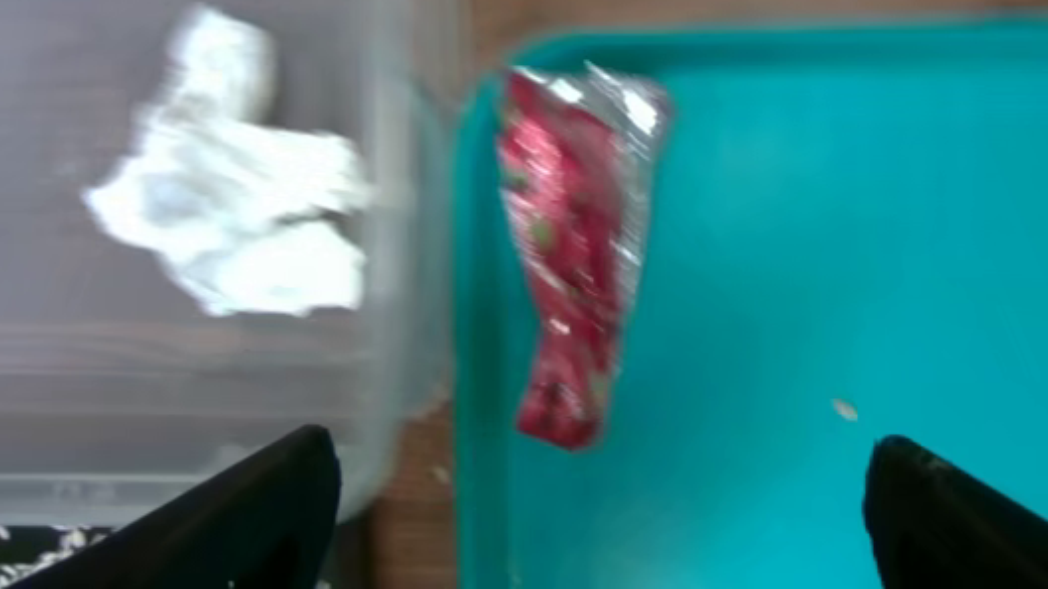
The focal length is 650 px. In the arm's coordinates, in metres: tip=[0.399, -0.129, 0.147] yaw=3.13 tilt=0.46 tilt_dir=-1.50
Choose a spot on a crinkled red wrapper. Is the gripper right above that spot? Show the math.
Crinkled red wrapper: at (584, 121)
Where the gripper would land: (617, 325)
Error right in the image ≈ -0.013 m
Error up in the image ≈ 0.072 m
Image right, in the arm's axes = (cos(yaw), sin(yaw)) = (cos(3.13), sin(3.13)) = (-1.000, 0.012)
Image up, in the arm's axes = (-sin(yaw), cos(yaw)) = (-0.012, -1.000)
Move = error right · image right + error up · image up = -0.013 · (-1.000, 0.012) + 0.072 · (-0.012, -1.000) = (0.012, -0.072) m
New position = tip + move = (0.399, -0.129) + (0.012, -0.072) = (0.411, -0.201) m
Distance to move = √(0.012² + (-0.072)²) = 0.073 m
Lined up (within 0.02 m)? 0.073 ≥ 0.02, so no
